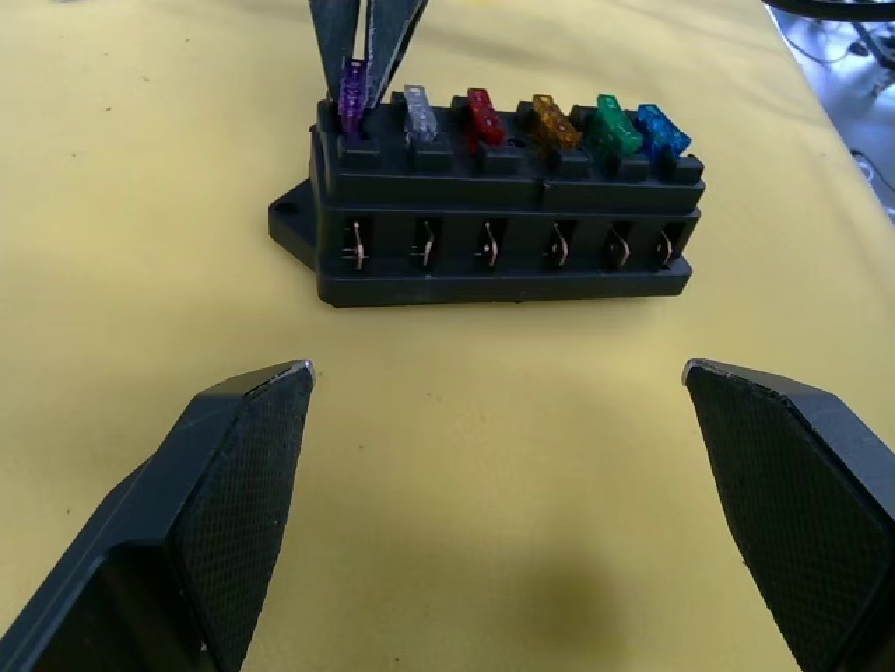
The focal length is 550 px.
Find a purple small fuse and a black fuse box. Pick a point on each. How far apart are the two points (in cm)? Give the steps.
Purple small fuse: pixel (353, 91), depth ≈ 12.5 cm
Black fuse box: pixel (449, 220), depth ≈ 13.1 cm
Gap in the image plane ≈ 3.6 cm
Depth gap = 13.1 - 12.5 = 0.6 cm
Total distance = √(gap in the image plane² + depth gap²) = √(3.6² + 0.6²) = 3.6 cm
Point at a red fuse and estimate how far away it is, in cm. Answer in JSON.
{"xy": [485, 129], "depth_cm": 13.2}
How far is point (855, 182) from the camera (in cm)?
23.2
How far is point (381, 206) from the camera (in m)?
0.13
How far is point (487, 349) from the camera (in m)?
0.14
